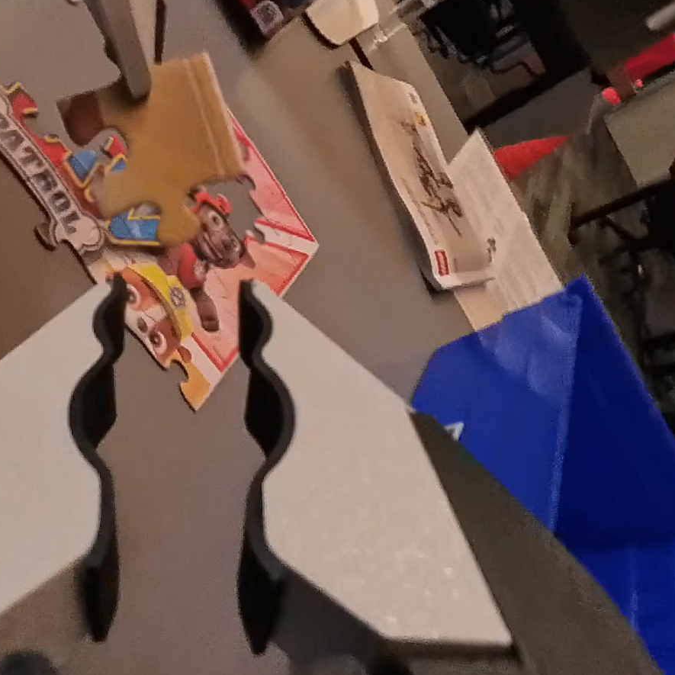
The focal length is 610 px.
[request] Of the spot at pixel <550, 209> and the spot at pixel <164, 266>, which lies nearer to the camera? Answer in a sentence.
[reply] Comparing the spot at pixel <550, 209> and the spot at pixel <164, 266>, the smaller distance from the camera belongs to the spot at pixel <164, 266>.
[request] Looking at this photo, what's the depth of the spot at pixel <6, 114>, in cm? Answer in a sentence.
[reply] The distance from the camera to the spot at pixel <6, 114> is 21.7 cm.
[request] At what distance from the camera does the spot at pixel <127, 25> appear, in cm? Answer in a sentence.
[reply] The photo places the spot at pixel <127, 25> at a depth of 13.3 cm.
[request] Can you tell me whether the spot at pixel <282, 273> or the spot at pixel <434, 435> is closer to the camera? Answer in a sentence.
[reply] Between the spot at pixel <282, 273> and the spot at pixel <434, 435>, the one closer to the camera is the spot at pixel <434, 435>.
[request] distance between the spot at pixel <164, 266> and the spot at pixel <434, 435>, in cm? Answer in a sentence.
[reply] The Euclidean distance from the spot at pixel <164, 266> to the spot at pixel <434, 435> measures 20.1 cm.
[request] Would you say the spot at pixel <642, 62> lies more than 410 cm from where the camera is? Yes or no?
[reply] No.
